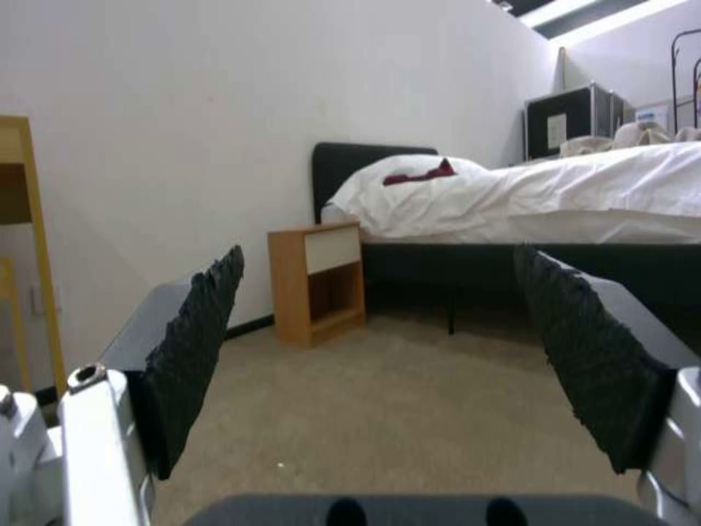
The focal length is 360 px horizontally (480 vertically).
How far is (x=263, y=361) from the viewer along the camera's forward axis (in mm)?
1658

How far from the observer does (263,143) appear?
7.052 feet

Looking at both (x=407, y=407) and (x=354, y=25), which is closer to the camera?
(x=407, y=407)

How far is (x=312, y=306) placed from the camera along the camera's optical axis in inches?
79.65

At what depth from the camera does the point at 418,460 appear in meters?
0.93

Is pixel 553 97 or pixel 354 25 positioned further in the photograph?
pixel 553 97

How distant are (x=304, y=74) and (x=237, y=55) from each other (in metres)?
0.46

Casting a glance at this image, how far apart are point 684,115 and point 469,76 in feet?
7.41

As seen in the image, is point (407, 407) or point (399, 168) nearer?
point (407, 407)

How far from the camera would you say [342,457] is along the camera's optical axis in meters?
0.97

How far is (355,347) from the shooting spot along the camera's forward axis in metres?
1.71

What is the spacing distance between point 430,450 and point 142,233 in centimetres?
152.7

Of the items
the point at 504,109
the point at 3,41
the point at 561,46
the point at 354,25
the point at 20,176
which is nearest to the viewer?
the point at 20,176

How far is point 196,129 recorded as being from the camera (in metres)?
1.88

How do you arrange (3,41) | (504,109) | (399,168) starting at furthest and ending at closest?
(504,109) > (399,168) > (3,41)

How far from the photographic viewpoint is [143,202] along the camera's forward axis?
5.651 feet

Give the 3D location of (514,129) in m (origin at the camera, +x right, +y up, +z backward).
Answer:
(2.004, 1.247, -4.399)

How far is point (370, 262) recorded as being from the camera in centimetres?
202.4

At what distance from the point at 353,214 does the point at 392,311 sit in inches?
20.16

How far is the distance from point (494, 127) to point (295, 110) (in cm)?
269.0

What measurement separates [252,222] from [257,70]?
26.68 inches

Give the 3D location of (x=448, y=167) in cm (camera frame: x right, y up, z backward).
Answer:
(54.8, 41.1, -202.9)

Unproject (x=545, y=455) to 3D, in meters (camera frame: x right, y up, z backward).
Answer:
(0.490, -0.365, -0.899)
